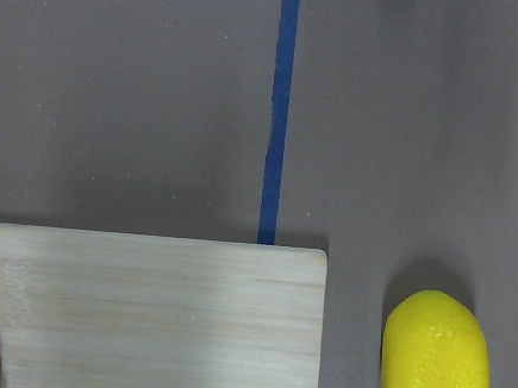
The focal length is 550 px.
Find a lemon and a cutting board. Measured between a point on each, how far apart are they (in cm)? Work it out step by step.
Lemon: pixel (435, 368), depth ≈ 26.7 cm
Cutting board: pixel (160, 355), depth ≈ 30.3 cm
Gap in the image plane ≈ 14.2 cm
Depth gap = 30.3 - 26.7 = 3.6 cm
Total distance = sqrt(gap in the image plane^2 + depth gap^2) = sqrt(14.2^2 + 3.6^2) = 14.6 cm
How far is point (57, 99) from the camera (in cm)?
31.4
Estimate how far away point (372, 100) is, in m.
0.306
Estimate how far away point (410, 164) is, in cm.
30.7
